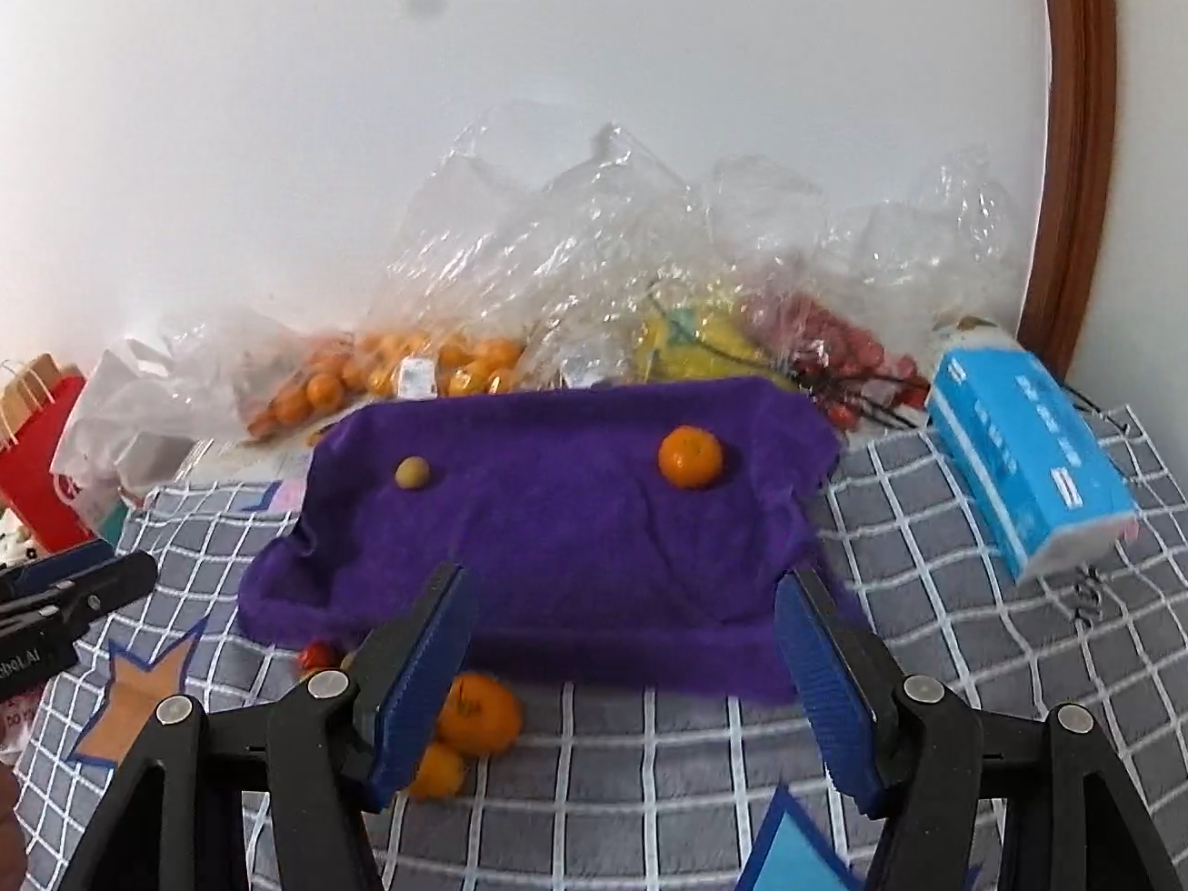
<question>Does a 10 cm opening suffice to grasp the small orange located at x=691, y=455 across its width?
Options: Yes | No</question>
<answer>Yes</answer>
<question>i need the depth for the small orange located at x=691, y=455
Options: 35.6 cm | 68.3 cm</question>
<answer>35.6 cm</answer>
